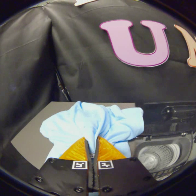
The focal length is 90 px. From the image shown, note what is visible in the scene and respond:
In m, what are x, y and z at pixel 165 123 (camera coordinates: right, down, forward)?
(0.287, 0.119, 0.280)

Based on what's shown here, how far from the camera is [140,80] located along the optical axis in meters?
0.426

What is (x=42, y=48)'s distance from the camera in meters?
0.329

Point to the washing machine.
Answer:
[162, 155]

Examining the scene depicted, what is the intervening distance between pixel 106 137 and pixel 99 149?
0.045 meters

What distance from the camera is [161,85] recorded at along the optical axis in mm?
388

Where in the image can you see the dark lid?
[173,113]

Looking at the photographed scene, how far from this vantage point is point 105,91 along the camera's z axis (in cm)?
54.2

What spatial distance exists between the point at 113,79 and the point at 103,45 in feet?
0.704

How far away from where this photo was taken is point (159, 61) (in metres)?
0.319

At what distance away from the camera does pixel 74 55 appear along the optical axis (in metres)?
0.449

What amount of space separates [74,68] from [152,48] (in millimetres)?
445

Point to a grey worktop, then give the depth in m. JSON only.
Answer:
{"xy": [31, 139], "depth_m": 0.201}

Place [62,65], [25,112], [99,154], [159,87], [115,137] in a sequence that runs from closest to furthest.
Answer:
1. [99,154]
2. [115,137]
3. [25,112]
4. [159,87]
5. [62,65]

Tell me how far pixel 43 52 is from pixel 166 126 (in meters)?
0.719

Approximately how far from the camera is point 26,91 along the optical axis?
1.033 feet

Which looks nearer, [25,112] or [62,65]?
[25,112]

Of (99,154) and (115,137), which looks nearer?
(99,154)

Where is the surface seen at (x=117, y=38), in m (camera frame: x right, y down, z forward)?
(0.098, -0.325, 0.324)

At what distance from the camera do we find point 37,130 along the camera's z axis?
239 millimetres

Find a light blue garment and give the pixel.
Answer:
[92,119]
